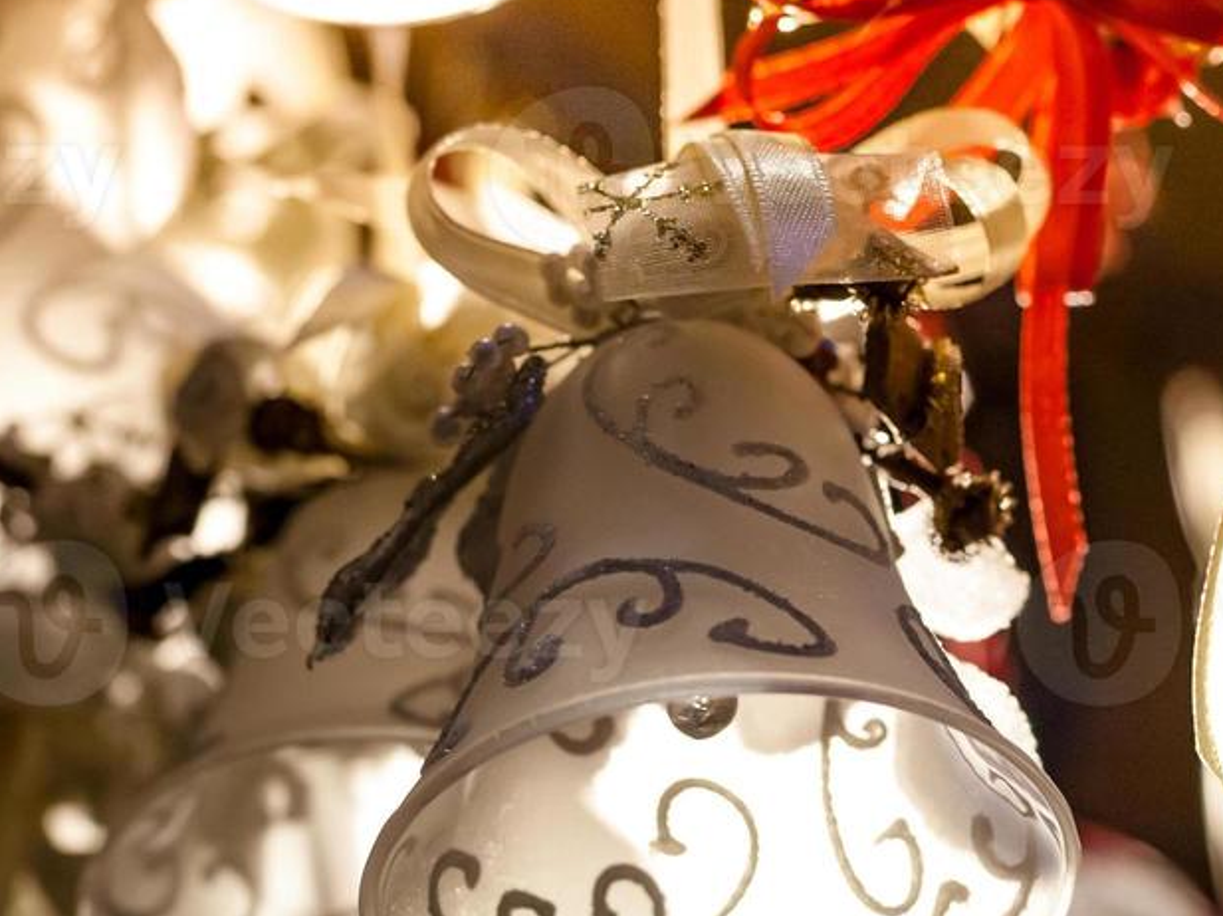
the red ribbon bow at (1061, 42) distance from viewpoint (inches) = 19.2
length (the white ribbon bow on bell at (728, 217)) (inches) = 2.7
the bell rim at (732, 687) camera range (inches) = 16.9
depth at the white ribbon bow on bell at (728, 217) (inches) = 17.8
